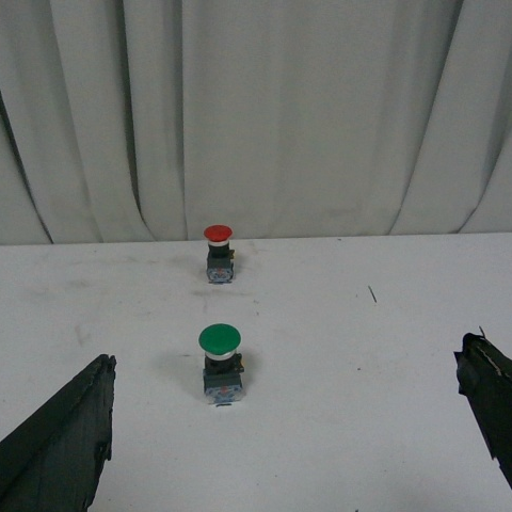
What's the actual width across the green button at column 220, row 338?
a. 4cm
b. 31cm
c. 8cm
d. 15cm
a
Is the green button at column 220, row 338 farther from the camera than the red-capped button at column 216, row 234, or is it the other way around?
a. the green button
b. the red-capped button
b
